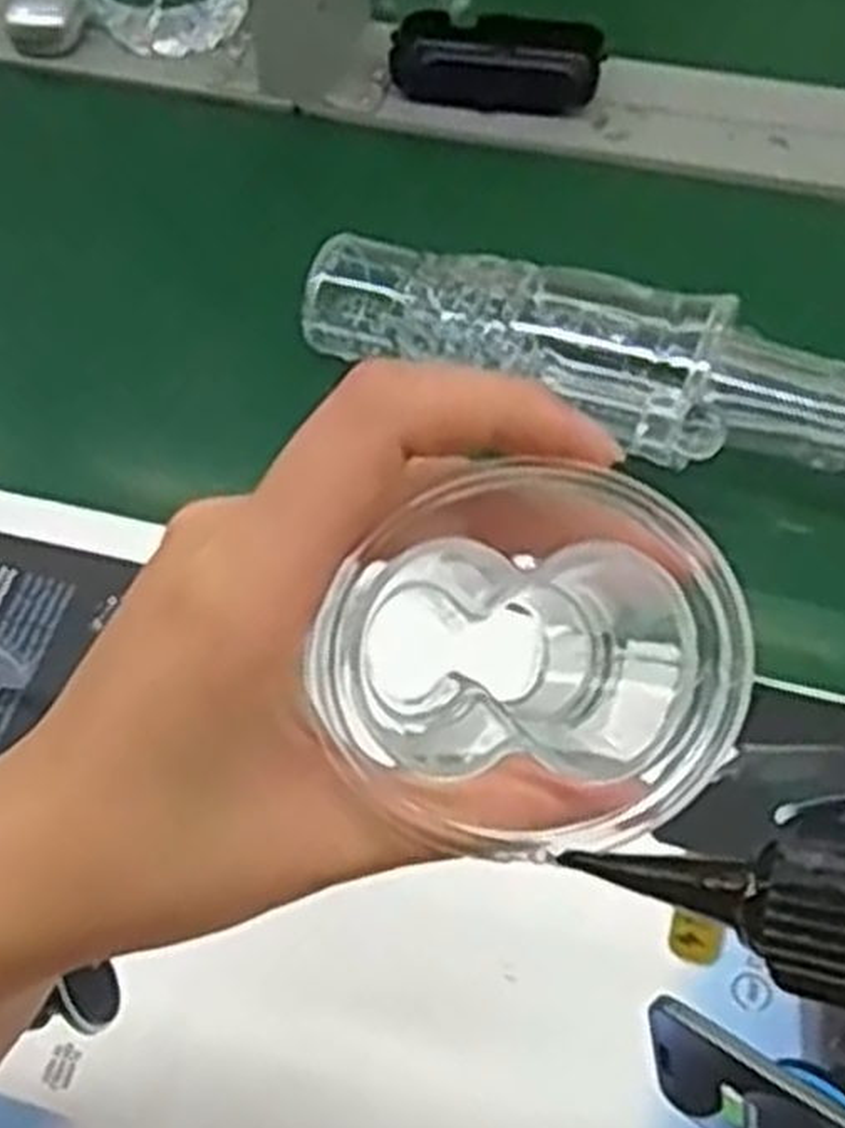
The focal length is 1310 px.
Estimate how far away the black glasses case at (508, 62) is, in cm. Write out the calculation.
Opposite edges: (387, 58), (600, 72)
Physical size ≈ 11.7 cm
Size in pixels = √((600 − 387)² + (72 − 58)²) = 213 px
Distance = focal length × physical size / size in pixels = 1310 × 11.7 / 213 = 72.0 cm
